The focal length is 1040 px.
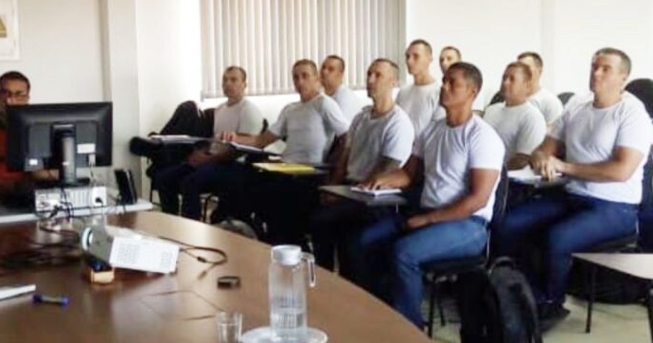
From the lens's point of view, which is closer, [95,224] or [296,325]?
[296,325]

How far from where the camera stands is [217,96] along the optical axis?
8.99m

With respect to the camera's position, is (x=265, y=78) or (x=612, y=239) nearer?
(x=612, y=239)

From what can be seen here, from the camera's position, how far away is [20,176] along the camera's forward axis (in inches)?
190

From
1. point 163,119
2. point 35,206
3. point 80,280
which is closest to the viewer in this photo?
point 80,280

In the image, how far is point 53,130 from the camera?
13.9ft

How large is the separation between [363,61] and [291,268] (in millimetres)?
7095

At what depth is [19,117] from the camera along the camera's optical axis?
416cm

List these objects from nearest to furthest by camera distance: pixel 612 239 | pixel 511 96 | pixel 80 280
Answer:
pixel 80 280
pixel 612 239
pixel 511 96

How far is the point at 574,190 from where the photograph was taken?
544cm

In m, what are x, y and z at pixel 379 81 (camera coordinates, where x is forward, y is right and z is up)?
(5.91, 0.30, 0.51)

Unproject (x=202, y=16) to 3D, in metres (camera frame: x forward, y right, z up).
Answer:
(8.84, -1.05, 1.32)

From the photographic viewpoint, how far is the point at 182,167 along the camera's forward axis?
303 inches

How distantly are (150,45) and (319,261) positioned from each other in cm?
350

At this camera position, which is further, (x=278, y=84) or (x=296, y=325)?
(x=278, y=84)

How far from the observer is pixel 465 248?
188 inches

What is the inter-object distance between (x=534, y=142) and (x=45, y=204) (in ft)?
10.2

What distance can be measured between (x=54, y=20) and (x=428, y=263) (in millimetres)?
4755

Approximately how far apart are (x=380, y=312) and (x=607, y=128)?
300cm

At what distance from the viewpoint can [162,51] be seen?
28.7 feet

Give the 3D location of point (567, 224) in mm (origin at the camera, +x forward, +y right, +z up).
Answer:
(5211, 1200, -261)

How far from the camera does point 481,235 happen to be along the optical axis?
190 inches

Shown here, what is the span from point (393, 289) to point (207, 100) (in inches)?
182
